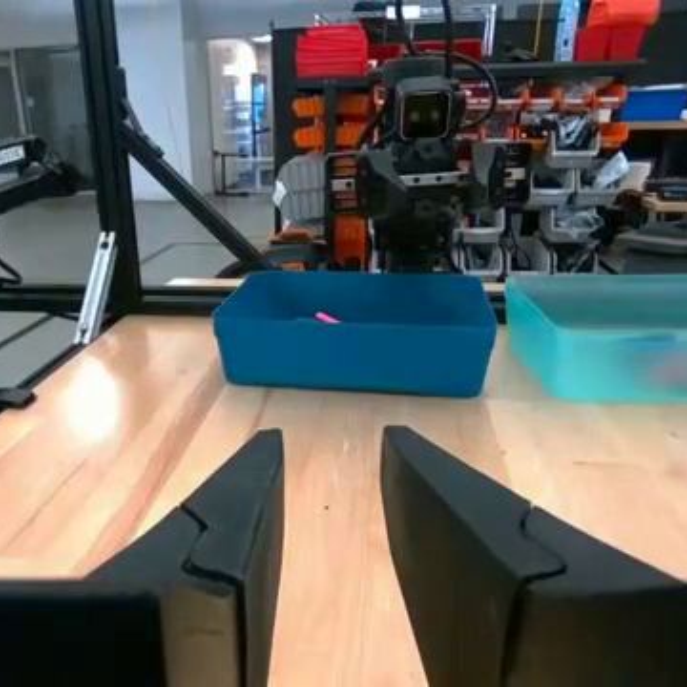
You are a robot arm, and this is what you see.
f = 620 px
In this image, how far are the gripper's fingertips from the dark blue bin at x=409, y=342? In mm, please. Roughly is fine.
437 mm
